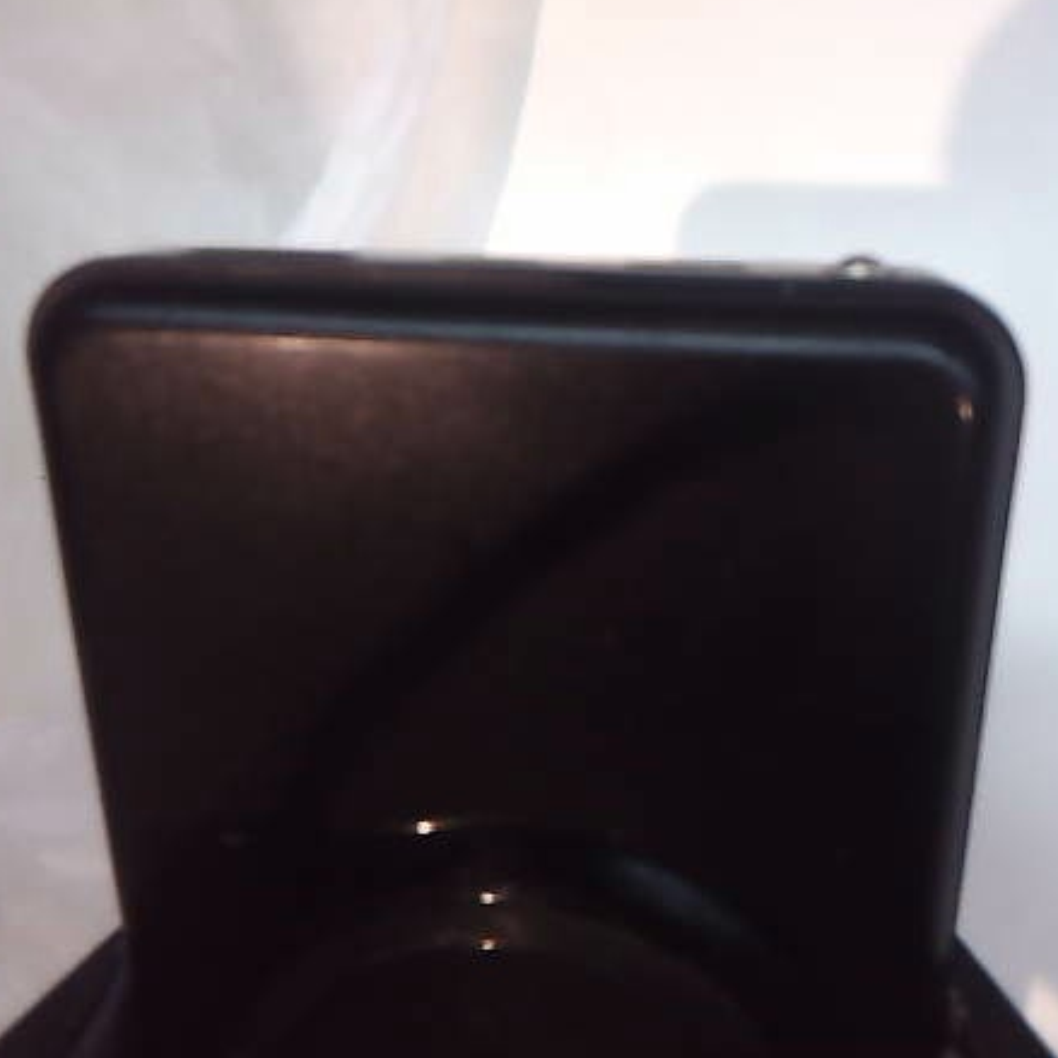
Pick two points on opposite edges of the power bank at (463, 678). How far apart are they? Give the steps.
Real size ≈ 6.6 cm
Edge pixels: (82, 673), (983, 687)
Size in pixels = √((983 - 82)² + (687 - 673)²) = 901 px
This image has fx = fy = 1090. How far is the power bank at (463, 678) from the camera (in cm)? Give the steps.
Depth = focal length · real size / size in pixels = 1090 · 6.6 / 901 = 8.0 cm
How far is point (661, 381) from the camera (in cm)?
7.1
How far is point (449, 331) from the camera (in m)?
0.072
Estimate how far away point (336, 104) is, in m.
0.195
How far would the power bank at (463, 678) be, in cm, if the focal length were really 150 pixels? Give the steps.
Depth = focal length · real size / size in pixels = 150 · 6.6 / 901 = 1.1 cm
